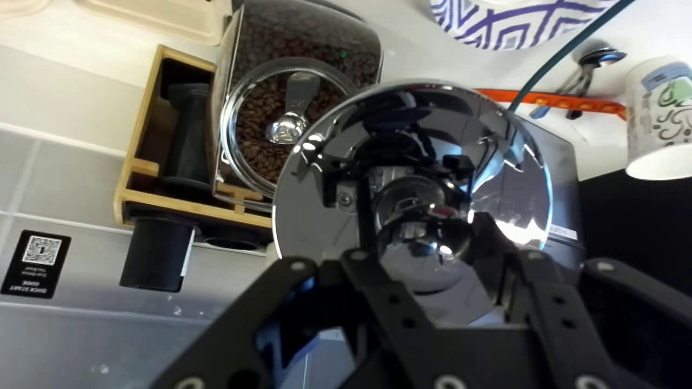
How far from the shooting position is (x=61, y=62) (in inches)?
20.02

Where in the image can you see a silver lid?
(335, 226)

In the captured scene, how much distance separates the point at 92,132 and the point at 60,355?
0.898ft

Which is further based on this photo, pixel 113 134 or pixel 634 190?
pixel 634 190

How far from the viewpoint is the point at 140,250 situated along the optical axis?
0.44m

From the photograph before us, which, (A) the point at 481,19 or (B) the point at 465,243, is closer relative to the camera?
(B) the point at 465,243

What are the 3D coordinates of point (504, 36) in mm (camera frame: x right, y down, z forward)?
(146, -150, 374)

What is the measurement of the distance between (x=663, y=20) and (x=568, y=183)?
31.5 cm

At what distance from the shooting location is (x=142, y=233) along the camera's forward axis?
0.44m

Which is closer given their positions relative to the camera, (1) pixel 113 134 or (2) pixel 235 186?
(2) pixel 235 186

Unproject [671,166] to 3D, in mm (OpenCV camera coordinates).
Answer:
(356, -32, 439)

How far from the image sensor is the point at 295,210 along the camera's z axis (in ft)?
0.62

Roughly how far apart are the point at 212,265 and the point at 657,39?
1.899ft

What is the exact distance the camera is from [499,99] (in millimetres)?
498

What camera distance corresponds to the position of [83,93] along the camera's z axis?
51.8 centimetres

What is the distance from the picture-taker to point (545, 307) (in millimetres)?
94

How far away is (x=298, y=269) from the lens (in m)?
0.12

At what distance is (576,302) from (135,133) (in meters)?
0.46
